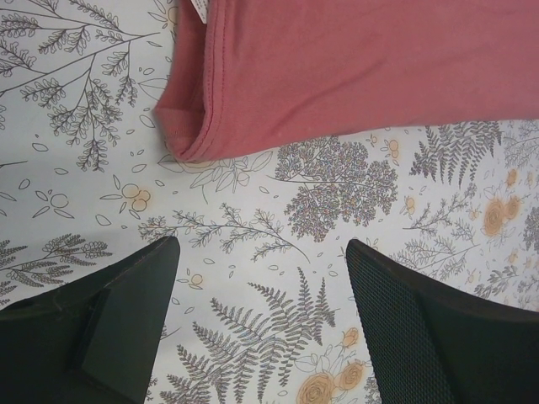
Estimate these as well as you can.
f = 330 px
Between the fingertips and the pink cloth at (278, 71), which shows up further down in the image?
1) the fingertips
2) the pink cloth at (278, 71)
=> 1) the fingertips
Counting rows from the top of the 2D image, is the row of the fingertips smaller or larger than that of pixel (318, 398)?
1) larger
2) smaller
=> 2) smaller
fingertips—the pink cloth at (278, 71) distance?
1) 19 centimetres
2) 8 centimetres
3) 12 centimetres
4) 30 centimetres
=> 3) 12 centimetres
